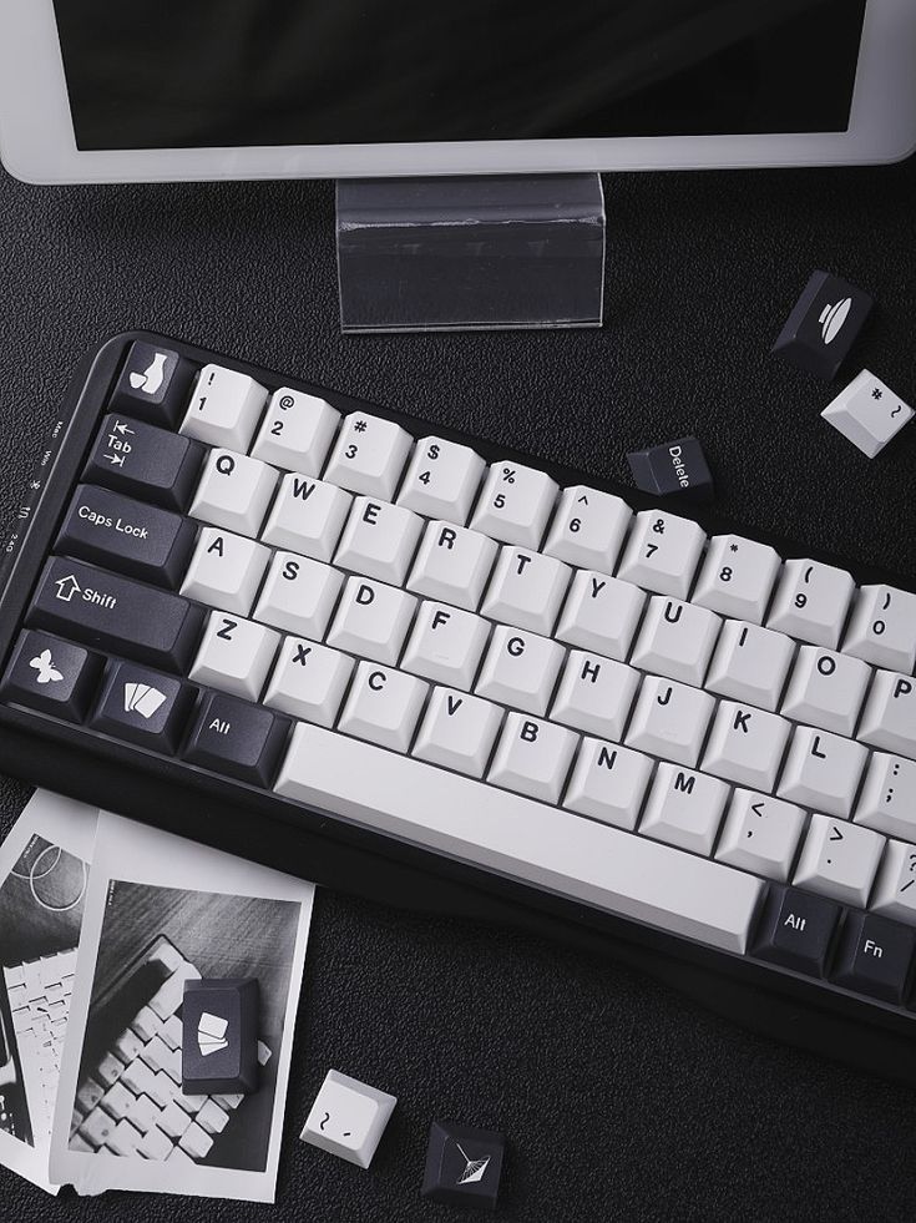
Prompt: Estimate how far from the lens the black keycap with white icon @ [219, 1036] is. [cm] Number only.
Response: 50.0

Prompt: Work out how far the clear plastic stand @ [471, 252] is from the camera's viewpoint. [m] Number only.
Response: 0.547

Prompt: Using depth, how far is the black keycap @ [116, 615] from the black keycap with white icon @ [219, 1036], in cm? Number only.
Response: 10.5

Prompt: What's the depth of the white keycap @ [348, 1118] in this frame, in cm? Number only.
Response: 49.6

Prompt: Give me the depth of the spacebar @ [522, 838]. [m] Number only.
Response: 0.484

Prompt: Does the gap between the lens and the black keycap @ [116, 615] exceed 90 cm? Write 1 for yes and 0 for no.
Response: 0

